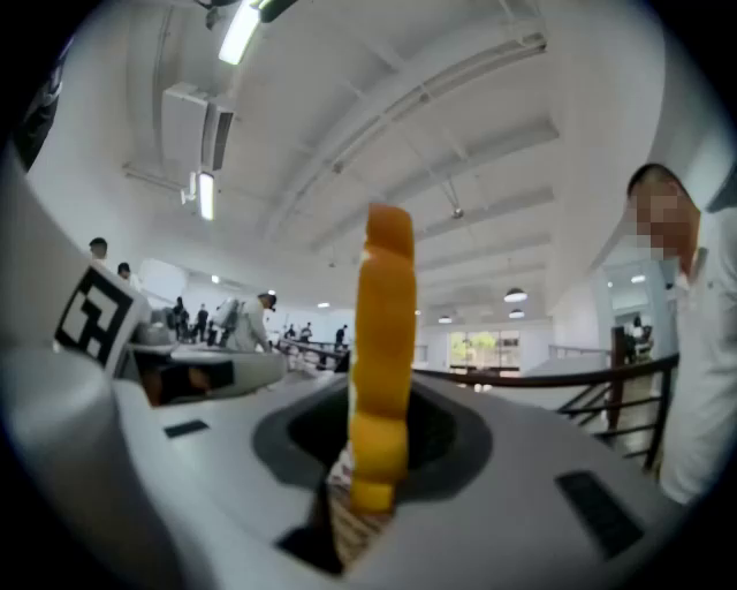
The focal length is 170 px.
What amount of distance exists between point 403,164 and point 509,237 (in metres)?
2.989

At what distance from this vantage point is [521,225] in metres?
2.806

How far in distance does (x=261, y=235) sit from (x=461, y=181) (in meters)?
4.327

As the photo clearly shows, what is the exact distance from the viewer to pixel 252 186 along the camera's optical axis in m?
2.301

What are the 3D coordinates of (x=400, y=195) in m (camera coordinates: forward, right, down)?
(2.622, 0.451, -1.559)

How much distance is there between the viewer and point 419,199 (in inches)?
111.66

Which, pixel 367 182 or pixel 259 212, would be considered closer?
pixel 367 182

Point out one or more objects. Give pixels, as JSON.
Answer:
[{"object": "slice", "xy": [387, 333]}]

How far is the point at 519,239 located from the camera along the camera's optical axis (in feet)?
10.585

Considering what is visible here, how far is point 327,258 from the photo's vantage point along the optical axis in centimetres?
484.5

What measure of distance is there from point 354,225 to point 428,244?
6.339 feet

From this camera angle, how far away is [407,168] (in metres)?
2.217

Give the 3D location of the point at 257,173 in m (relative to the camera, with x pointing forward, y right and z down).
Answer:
(2.089, -1.787, -1.810)

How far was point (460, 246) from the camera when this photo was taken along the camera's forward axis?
3.994 metres

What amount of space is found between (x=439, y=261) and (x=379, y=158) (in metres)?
3.434

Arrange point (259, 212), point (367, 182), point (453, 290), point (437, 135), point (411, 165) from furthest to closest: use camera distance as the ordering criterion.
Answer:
point (453, 290) > point (259, 212) > point (367, 182) > point (411, 165) > point (437, 135)

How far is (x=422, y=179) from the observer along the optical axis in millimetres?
2325

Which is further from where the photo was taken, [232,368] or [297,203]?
[297,203]
